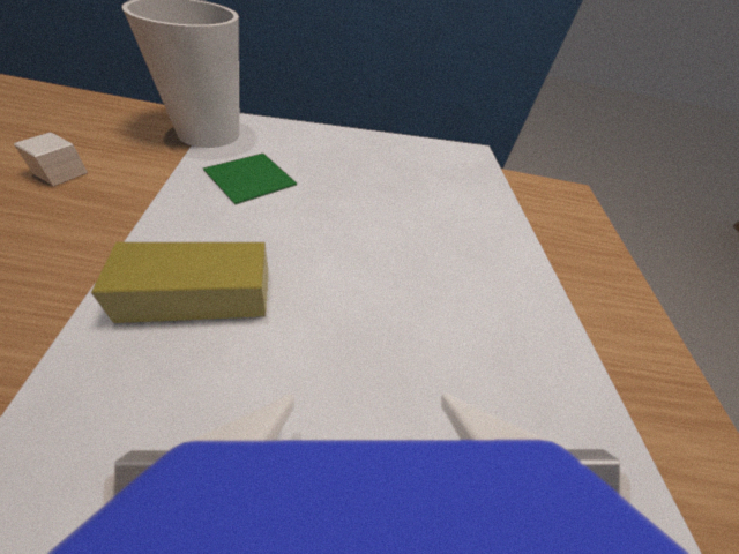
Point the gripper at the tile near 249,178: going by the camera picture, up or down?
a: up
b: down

a

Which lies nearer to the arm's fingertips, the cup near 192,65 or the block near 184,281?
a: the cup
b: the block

b

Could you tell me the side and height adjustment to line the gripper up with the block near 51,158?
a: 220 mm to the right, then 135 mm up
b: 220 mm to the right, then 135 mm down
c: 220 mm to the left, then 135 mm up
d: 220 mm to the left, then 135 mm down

c

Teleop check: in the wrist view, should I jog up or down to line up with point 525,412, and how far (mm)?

20 mm down

